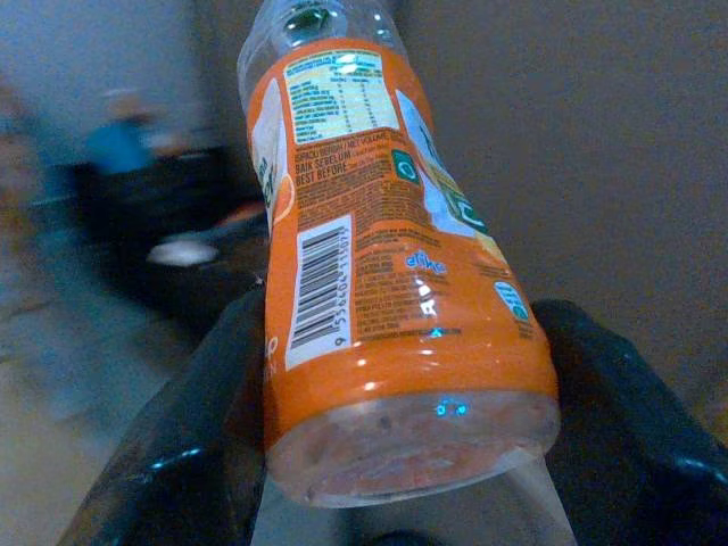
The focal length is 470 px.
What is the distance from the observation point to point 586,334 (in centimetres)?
7.7

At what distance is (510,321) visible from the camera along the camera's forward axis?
7.2 cm

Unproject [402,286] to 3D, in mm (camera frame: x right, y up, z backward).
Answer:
(5, -2, -69)

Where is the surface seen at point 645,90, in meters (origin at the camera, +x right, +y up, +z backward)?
(0.321, 0.209, -0.532)

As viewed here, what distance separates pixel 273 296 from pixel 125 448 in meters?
0.031

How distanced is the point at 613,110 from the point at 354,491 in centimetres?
62.0

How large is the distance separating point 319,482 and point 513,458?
0.111 feet

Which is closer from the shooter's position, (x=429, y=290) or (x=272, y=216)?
(x=429, y=290)

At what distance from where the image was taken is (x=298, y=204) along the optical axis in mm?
88

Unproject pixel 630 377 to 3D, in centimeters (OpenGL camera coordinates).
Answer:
(3.8, -1.5, -6.7)

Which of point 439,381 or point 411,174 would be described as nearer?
point 439,381

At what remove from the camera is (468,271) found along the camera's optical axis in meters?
0.074

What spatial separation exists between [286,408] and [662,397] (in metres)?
0.053

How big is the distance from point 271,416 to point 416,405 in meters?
0.023

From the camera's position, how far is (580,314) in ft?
0.273

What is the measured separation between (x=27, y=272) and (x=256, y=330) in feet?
2.996

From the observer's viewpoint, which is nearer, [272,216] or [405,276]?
[405,276]

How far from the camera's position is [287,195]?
3.59 inches

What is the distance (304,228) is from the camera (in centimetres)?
8.3

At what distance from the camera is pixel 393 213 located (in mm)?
77

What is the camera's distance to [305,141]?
9.6 cm
